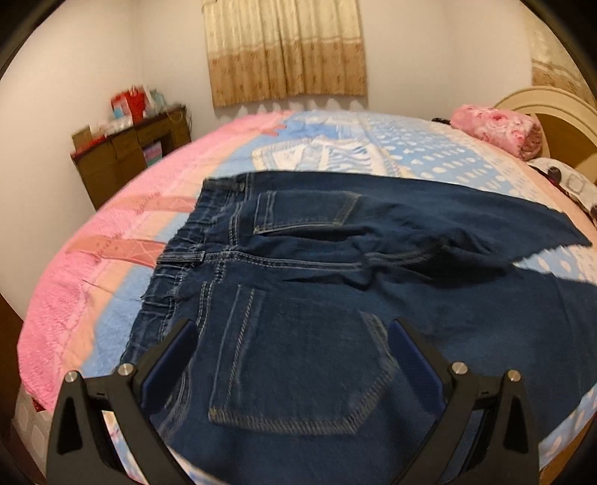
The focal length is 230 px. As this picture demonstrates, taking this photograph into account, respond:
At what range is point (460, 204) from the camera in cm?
29.5

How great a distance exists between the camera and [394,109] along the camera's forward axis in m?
1.73

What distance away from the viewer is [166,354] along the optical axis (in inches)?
2.90

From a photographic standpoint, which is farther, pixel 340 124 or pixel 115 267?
pixel 340 124

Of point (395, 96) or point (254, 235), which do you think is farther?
point (395, 96)

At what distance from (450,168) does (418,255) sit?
0.41 metres

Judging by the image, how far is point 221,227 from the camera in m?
0.27

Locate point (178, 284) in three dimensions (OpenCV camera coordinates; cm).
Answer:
(-11.4, 3.0, 20.8)

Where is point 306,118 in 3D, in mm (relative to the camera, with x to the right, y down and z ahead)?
(65, -620, 900)

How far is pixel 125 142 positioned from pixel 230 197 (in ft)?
5.48

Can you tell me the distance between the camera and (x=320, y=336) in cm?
16.4

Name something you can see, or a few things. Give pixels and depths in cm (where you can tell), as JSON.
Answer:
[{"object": "pants", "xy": [336, 291], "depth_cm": 19.9}, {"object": "waistband", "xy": [179, 254], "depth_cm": 23.7}, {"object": "bed", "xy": [93, 284]}]

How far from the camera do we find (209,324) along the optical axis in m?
0.18

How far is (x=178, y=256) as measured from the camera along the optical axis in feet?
0.77

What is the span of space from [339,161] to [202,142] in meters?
0.43

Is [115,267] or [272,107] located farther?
[272,107]

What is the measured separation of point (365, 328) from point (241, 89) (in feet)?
7.75

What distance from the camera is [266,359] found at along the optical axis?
6.07 inches
